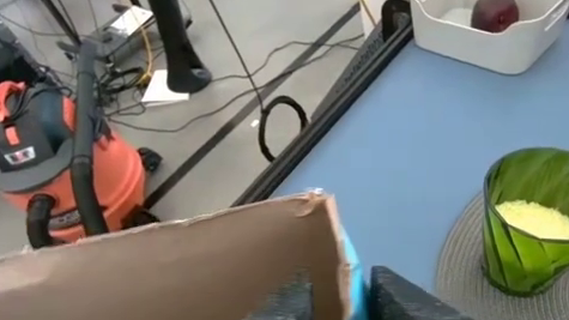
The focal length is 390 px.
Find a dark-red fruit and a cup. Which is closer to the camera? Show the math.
Dark-red fruit: at (488, 17), depth ≈ 54.0 cm
Cup: at (552, 176), depth ≈ 31.3 cm
Comparison: 31.3 < 54.0
Answer: cup
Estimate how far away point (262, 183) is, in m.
0.490
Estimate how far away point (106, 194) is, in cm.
139.7
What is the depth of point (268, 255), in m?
0.150
